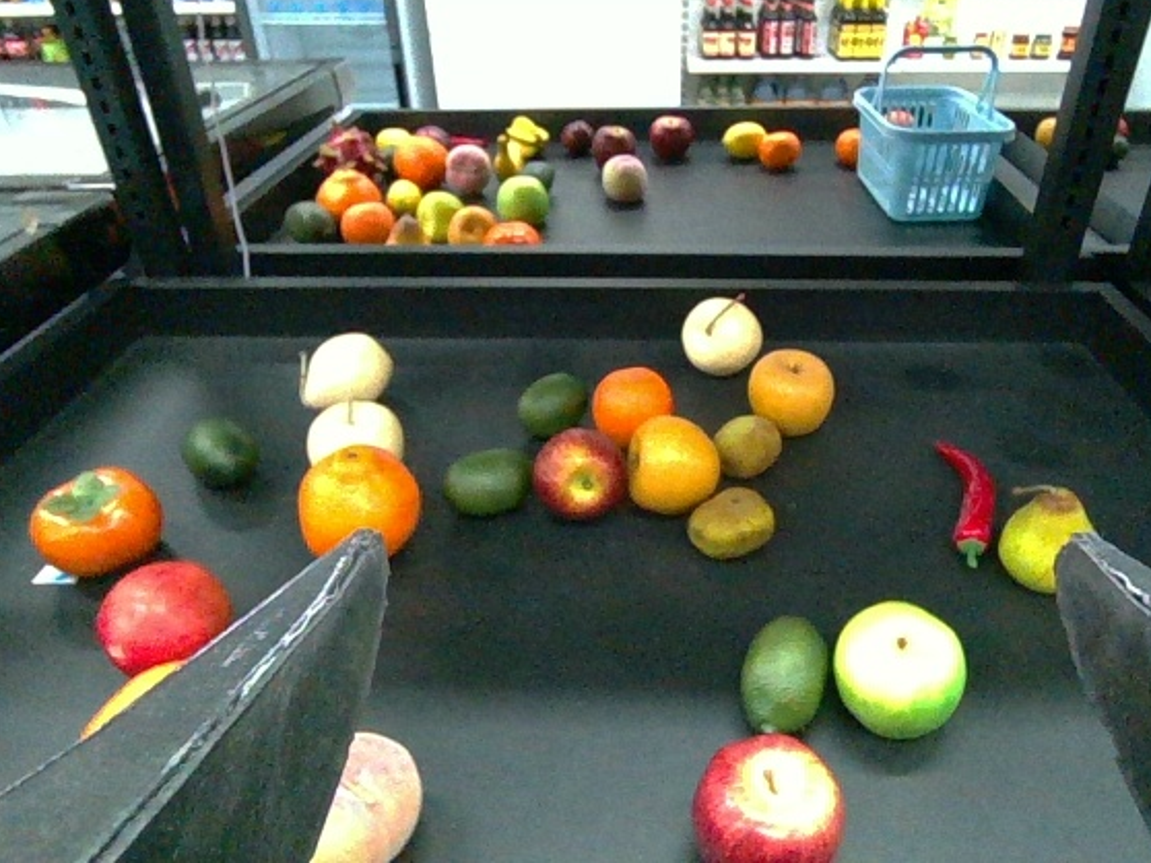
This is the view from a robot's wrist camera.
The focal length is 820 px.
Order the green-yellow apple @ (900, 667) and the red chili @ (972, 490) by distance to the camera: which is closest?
green-yellow apple

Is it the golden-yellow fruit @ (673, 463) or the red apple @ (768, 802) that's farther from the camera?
golden-yellow fruit

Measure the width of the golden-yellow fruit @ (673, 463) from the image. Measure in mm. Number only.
81

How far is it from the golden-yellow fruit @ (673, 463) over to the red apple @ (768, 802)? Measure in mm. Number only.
307

